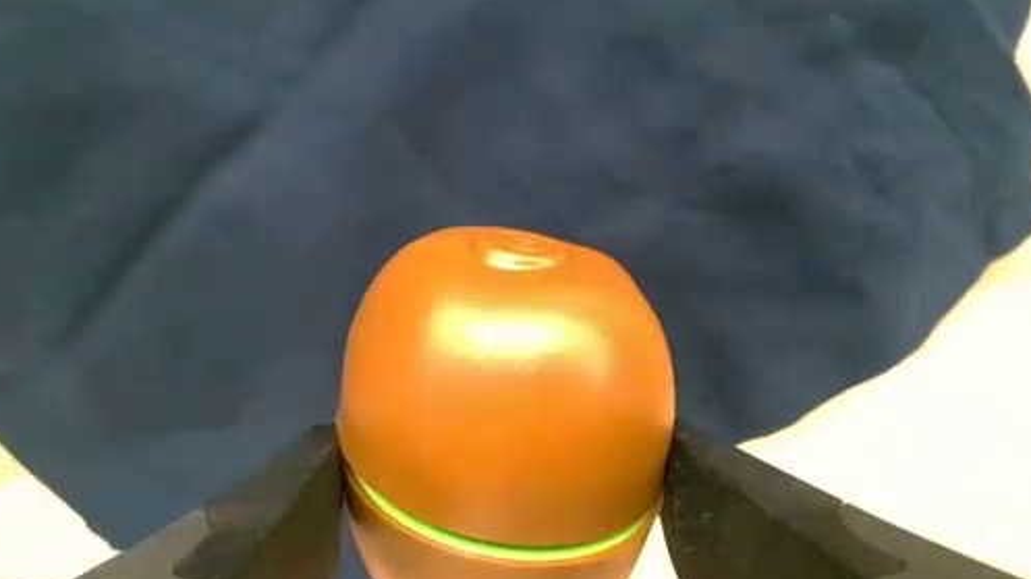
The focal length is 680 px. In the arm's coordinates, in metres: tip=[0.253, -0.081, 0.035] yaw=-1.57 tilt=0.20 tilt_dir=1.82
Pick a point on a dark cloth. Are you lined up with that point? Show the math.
Dark cloth: at (388, 148)
Where the gripper would land: (510, 449)
Gap right in the image ≈ -0.029 m
Gap up in the image ≈ 0.041 m
Image right, in the arm's axes = (cos(yaw), sin(yaw)) = (cos(-1.57), sin(-1.57)) = (0.001, -1.000)
Image up, in the arm's axes = (-sin(yaw), cos(yaw)) = (1.000, 0.001)
Move = gap right × image right + gap up × image up = -0.029 × (0.001, -1.000) + 0.041 × (1.000, 0.001) = (0.041, 0.029) m
Target = tip + move = (0.253, -0.081) + (0.041, 0.029) = (0.294, -0.052) m
Distance to move = √(0.041² + 0.029²) = 0.050 m
Lined up (within 0.02 m)? 0.050 ≥ 0.02, so no
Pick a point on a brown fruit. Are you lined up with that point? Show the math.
Brown fruit: at (507, 428)
Where the gripper would land: (510, 449)
Gap right in the image ≈ 0.002 m
Gap up in the image ≈ 0.017 m
Image right, in the arm's axes = (cos(yaw), sin(yaw)) = (cos(-1.57), sin(-1.57)) = (0.001, -1.000)
Image up, in the arm's axes = (-sin(yaw), cos(yaw)) = (1.000, 0.001)
Move = gap right × image right + gap up × image up = 0.002 × (0.001, -1.000) + 0.017 × (1.000, 0.001) = (0.017, -0.002) m
Target = tip + move = (0.253, -0.081) + (0.017, -0.002) = (0.270, -0.083) m
Distance to move = √(0.017² + (-0.002)²) = 0.017 m
Lined up (within 0.02 m)? 0.017 < 0.02, so yes
